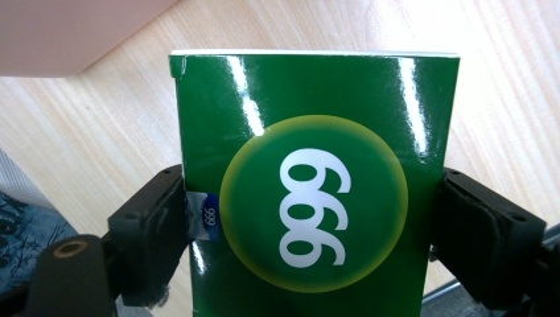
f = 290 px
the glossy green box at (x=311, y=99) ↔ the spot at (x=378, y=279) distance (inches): 2.2
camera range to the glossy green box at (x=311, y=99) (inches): 2.9
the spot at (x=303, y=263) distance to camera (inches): 3.3
